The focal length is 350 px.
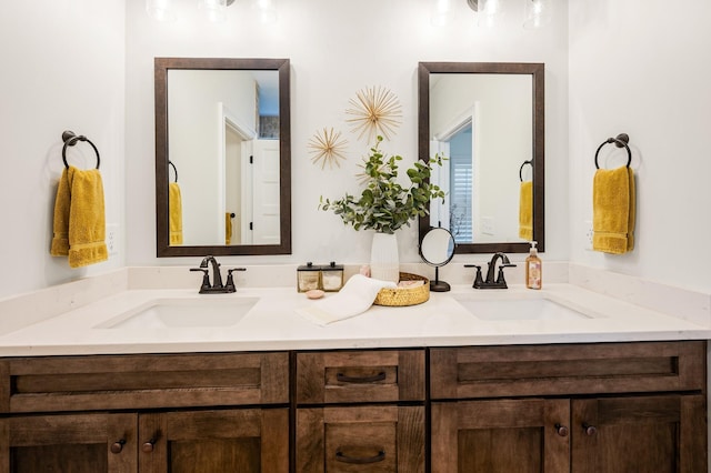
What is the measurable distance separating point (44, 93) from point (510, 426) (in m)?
1.81

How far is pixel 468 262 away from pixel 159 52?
173 centimetres

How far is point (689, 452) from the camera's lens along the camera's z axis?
1.04 meters

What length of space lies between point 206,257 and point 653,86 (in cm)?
187

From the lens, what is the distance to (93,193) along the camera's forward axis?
1255mm

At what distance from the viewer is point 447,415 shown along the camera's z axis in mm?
1010

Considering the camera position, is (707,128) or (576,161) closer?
(707,128)

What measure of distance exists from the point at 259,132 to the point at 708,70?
5.23 ft

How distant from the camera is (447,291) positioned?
1.56m

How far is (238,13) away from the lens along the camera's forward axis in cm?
162

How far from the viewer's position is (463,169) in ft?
5.34

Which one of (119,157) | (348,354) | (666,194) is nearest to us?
(348,354)

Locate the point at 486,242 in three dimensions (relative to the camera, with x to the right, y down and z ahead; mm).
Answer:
(620, 29, 1669)

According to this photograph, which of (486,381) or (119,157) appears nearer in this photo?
(486,381)

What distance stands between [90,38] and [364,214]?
1288 mm

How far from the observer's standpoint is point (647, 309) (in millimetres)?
1254

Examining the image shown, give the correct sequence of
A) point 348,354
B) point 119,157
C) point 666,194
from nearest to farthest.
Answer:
point 348,354
point 666,194
point 119,157

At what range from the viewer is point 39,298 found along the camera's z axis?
113 cm

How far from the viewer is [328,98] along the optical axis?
1.64 m

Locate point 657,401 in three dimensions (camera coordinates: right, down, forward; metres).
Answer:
(0.89, 0.49, 1.04)

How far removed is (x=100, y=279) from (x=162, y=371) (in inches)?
27.5

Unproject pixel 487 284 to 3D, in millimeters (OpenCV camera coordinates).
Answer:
(598, 219, 1596)

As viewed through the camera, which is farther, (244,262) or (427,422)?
(244,262)
